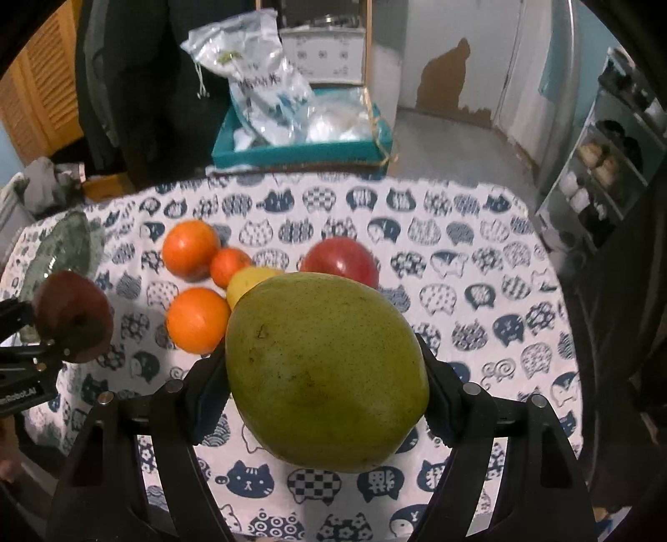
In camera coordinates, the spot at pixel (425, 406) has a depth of 0.072 m.
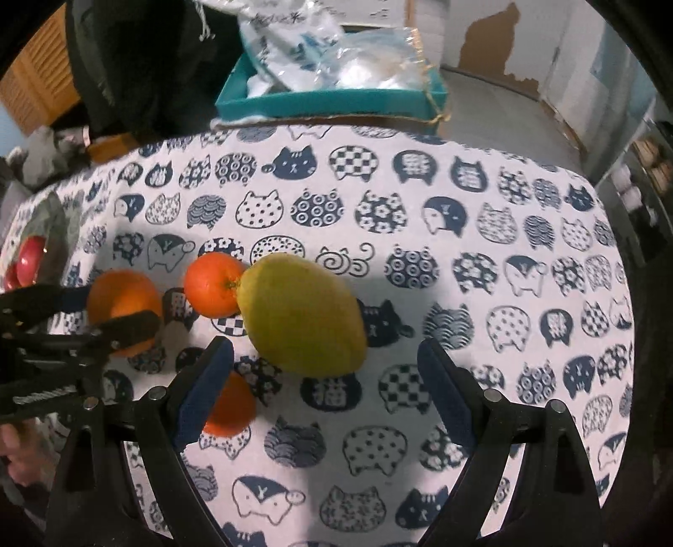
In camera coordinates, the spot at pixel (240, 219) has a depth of 0.205 m.
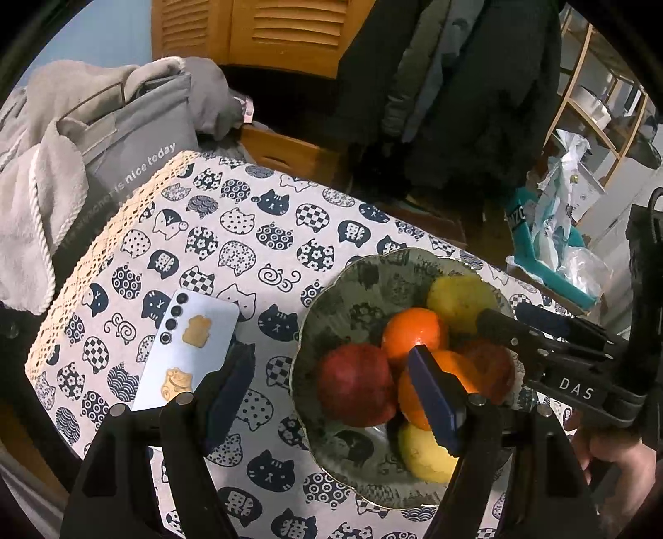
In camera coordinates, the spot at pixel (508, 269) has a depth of 0.444 m.
